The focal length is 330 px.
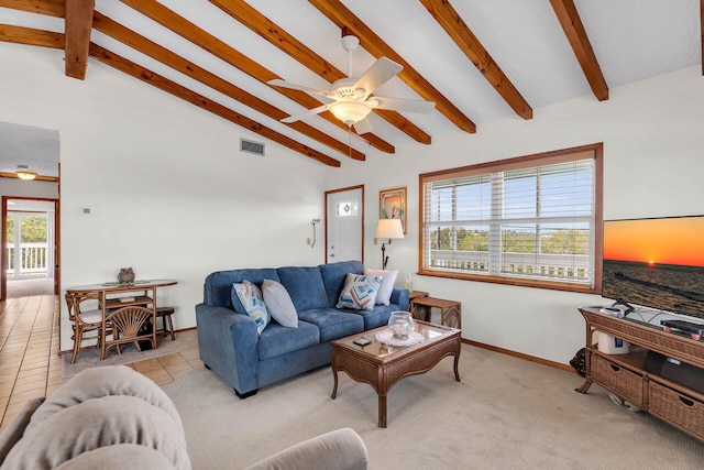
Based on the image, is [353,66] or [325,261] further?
[325,261]

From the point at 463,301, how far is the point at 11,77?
5.44 metres

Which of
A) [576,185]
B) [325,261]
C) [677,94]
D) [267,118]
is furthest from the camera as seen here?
[325,261]

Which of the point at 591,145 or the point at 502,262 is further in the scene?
the point at 502,262

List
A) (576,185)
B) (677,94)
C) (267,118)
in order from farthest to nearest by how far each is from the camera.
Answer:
(267,118), (576,185), (677,94)

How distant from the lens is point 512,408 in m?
2.41

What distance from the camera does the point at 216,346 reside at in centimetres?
278

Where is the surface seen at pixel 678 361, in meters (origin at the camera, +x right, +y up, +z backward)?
(2.04, -0.79, -2.04)

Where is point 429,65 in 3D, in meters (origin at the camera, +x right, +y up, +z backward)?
(0.70, 1.53, -2.94)

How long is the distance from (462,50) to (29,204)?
32.7 feet

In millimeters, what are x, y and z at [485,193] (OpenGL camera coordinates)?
(1584, 495, -3857)

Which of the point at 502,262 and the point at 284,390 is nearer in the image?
the point at 284,390

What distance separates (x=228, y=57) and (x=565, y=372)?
4.40 metres

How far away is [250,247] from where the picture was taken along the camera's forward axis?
5094 mm

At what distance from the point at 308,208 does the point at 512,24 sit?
4.09m

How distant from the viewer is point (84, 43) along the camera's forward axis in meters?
3.03

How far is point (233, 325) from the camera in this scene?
8.28ft

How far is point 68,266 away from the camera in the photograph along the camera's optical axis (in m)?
3.62

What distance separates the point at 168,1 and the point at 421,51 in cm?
214

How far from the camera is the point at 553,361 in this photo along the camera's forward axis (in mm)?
3215

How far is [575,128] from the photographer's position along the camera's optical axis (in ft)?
10.2

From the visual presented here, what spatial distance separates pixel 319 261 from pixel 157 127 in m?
3.22

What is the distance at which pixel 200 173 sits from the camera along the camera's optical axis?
180 inches
